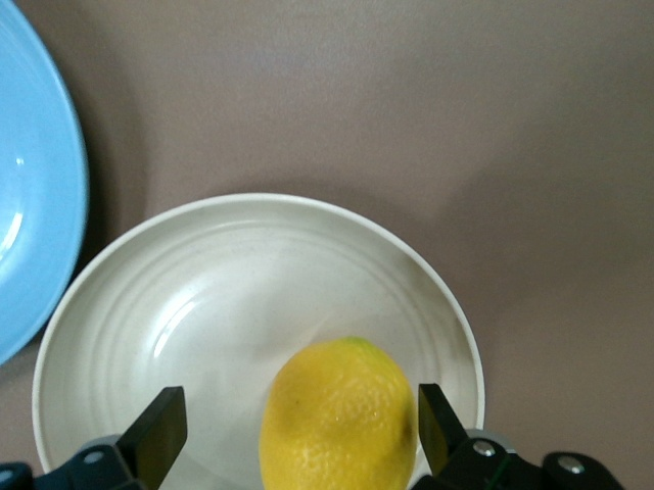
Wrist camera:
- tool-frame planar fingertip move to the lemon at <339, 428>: 0.014 metres right, 0.001 metres down.
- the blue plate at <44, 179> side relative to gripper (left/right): Left.
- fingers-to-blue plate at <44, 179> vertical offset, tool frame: 0.087 metres up.
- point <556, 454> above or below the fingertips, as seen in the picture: Below.
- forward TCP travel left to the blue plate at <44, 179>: 0.008 metres.
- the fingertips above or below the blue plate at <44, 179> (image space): Below.
